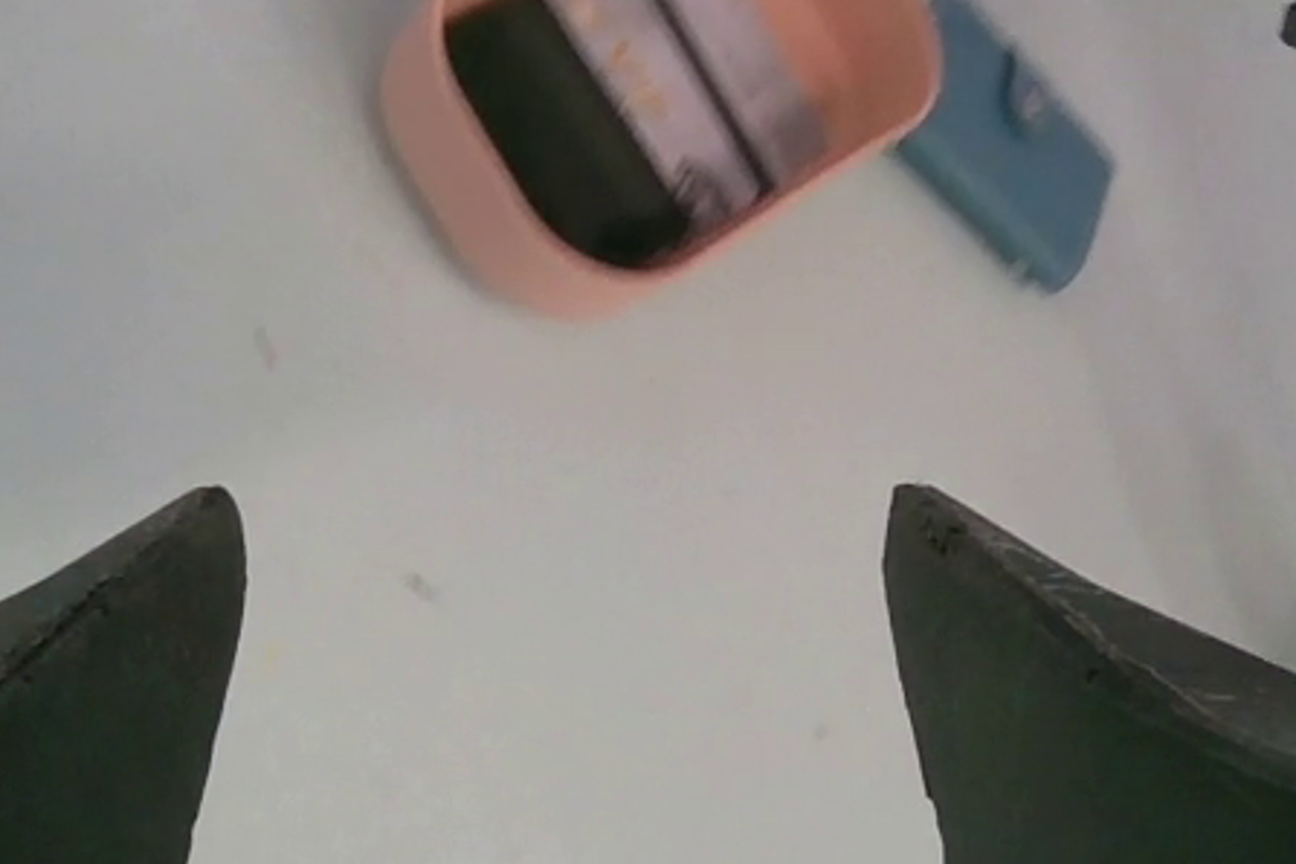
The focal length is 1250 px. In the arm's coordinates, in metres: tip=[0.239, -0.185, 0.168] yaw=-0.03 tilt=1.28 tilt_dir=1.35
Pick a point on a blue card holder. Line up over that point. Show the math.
Blue card holder: at (998, 149)
Spot straight below the gripper: (189, 651)
Gap right in the picture ~ 0.269 m
Gap up in the picture ~ 0.194 m
Picture right, in the arm's axes = (cos(yaw), sin(yaw)) = (cos(-0.03), sin(-0.03)) = (1.000, -0.030)
Picture up, in the arm's axes = (-sin(yaw), cos(yaw)) = (0.030, 1.000)
Move = gap right * picture right + gap up * picture up = 0.269 * (1.000, -0.030) + 0.194 * (0.030, 1.000) = (0.275, 0.186) m
Goal = tip + move = (0.239, -0.185) + (0.275, 0.186) = (0.514, 0.001) m
Length of the move = sqrt(0.275**2 + 0.186**2) = 0.332 m
Already lined up (within 0.02 m)? 0.332 >= 0.02, so no
